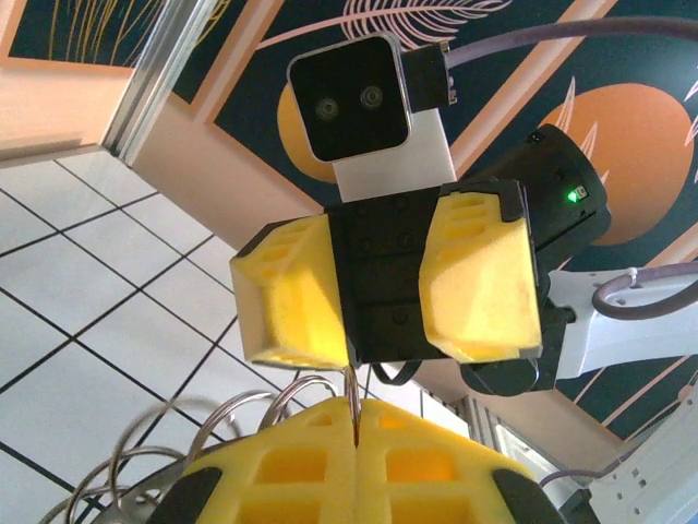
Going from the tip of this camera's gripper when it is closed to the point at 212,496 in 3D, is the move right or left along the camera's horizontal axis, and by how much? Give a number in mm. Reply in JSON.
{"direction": "left", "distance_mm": 20}

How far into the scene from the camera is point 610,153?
0.607 meters

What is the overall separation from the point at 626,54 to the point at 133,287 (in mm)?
673

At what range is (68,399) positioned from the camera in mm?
329

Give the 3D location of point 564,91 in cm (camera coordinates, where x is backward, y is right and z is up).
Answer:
(-58.5, 29.8, 23.7)

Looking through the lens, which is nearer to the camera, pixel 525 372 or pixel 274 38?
pixel 525 372

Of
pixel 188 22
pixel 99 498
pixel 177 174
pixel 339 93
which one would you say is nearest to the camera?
pixel 339 93

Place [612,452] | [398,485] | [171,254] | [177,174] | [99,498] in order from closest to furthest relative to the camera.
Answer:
[398,485] → [99,498] → [171,254] → [177,174] → [612,452]

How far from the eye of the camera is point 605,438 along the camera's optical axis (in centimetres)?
77.3

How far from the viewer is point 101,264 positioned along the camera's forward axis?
453 mm

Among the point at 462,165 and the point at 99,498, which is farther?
the point at 462,165

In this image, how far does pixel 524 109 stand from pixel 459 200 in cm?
54.5

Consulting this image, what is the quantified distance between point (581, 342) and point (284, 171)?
0.519 metres

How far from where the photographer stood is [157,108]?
660mm

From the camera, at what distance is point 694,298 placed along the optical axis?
0.266 m

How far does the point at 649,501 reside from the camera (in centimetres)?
39.3

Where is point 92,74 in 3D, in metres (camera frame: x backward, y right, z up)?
(-0.542, -0.323, 0.240)

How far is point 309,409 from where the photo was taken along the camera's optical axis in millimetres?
84

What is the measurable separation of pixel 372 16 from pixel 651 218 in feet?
1.634

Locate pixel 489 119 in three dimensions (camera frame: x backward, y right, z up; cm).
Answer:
(-61.3, 20.3, 20.6)

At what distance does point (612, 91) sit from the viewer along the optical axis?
0.577 metres

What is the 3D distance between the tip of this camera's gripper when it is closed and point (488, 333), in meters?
0.036

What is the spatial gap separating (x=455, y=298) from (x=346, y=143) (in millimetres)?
100

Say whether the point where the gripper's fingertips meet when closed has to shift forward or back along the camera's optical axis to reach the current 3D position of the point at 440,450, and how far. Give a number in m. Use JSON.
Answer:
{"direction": "back", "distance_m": 0.023}

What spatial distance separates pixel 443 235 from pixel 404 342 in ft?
0.240

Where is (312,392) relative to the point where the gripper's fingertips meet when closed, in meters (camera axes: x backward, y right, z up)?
(-0.423, -0.043, -0.119)
